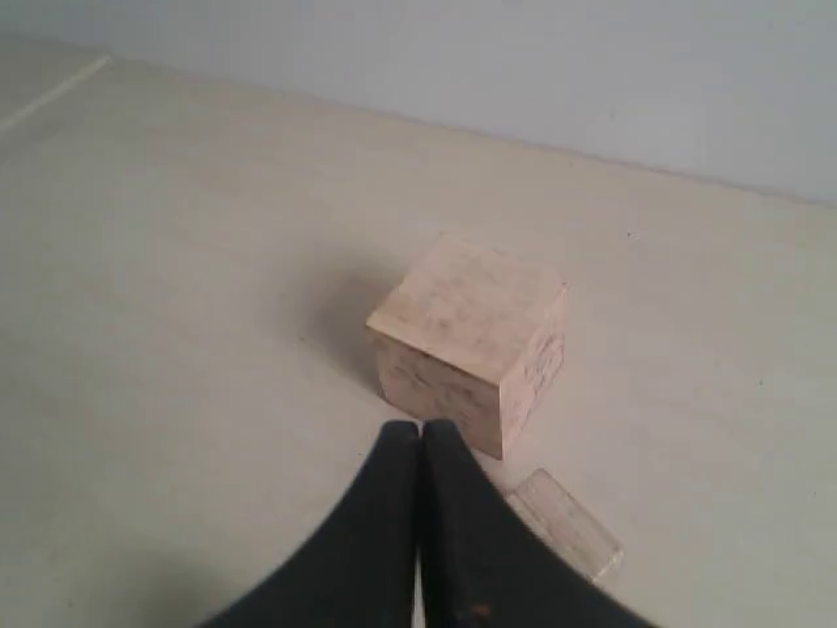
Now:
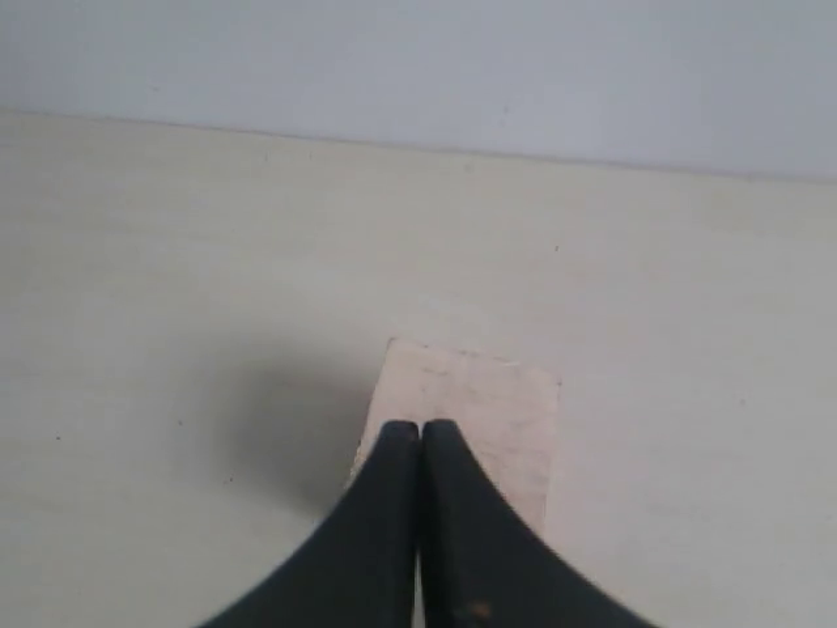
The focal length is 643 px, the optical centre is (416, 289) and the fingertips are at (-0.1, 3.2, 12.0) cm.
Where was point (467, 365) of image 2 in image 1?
[494, 258]
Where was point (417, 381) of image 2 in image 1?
[450, 260]
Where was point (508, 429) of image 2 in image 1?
[508, 302]
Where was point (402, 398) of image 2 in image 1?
[434, 269]
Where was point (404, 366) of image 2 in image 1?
[445, 251]
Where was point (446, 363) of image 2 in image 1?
[478, 253]
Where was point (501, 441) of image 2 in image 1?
[499, 309]
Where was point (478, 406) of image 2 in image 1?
[490, 284]
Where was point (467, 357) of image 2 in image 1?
[496, 254]
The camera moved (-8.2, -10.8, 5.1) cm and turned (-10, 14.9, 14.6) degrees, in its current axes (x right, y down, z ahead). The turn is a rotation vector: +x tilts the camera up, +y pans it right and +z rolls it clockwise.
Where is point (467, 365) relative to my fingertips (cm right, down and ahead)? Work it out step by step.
In image 1: (494, 258)
Lens distortion: small
Corrected for the turn = (494, 258) rotated by (10, -14.9, -14.6) degrees = (302, 146)
Parallax in y = 146 − 365 = -219 px
Pixels from centre = 146 − 289 = -143 px
Depth = (focal length × move down − pixels from centre × move ahead) / parallax = (643 × (-10.8) − (-143) × 5.1) / (-219) = (-6944.4 − (-729.3)) / (-219) = -6215.1 / (-219) = 28.4 cm
Right of the camera = (x − centre x) × depth / focal length = (467 − 416) × 28.4 / 643 = 2.3 cm
Down from the camera = (y − centre y) × depth / focal length = (365 − 289) × 28.4 / 643 = 3.4 cm
Offset = (right, down, depth) − fingertips = (2.3, 3.4, 28.4) − (-0.1, 3.2, 12.0) = (2.4, 0.2, 16.4) cm
Between the fingers? no
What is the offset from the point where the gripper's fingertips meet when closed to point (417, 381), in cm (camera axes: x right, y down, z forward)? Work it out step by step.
In image 1: (450, 260)
Lens distortion: small
Corrected for the turn = (450, 260) rotated by (10, -14.9, -14.6) degrees = (257, 158)
Parallax in y = 158 − 381 = -223 px
Pixels from centre = 158 − 289 = -131 px
Depth = (focal length × move down − pixels from centre × move ahead) / parallax = (643 × (-10.8) − (-131) × 5.1) / (-223) = (-6944.4 − (-668.1)) / (-223) = -6276.3 / (-223) = 28.1 cm
Right of the camera = (x − centre x) × depth / focal length = (417 − 416) × 28.1 / 643 = 0.0 cm
Down from the camera = (y − centre y) × depth / focal length = (381 − 289) × 28.1 / 643 = 4.0 cm
Offset = (right, down, depth) − fingertips = (0.0, 4.0, 28.1) − (-0.1, 3.2, 12.0) = (0.1, 0.8, 16.1) cm
Between the fingers? no
